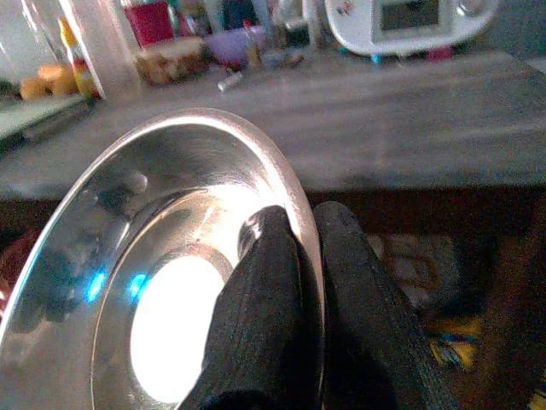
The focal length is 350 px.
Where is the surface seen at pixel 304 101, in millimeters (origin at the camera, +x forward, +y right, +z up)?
(449, 42, 129)

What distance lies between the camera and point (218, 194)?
148 millimetres

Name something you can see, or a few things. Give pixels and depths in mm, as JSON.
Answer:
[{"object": "steel plate", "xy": [129, 257], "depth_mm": 172}]

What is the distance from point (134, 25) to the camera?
0.729 meters

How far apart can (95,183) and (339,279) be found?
0.135m

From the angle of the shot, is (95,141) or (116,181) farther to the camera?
(95,141)

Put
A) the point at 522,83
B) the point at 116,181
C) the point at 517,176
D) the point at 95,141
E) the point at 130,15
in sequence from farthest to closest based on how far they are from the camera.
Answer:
1. the point at 130,15
2. the point at 95,141
3. the point at 522,83
4. the point at 517,176
5. the point at 116,181

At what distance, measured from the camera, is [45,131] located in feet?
1.767

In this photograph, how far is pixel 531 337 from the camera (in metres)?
0.340

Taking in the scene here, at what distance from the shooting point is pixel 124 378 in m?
0.150

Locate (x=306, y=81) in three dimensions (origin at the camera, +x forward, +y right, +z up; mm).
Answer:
(530, 52, 182)

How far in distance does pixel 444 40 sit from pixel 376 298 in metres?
0.564

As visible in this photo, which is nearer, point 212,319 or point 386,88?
point 212,319

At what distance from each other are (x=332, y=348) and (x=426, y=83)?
1.461 feet

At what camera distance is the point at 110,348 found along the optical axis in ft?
0.524

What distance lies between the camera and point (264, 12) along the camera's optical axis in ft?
2.573

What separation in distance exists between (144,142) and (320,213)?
0.292 feet

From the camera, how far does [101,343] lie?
0.162 meters
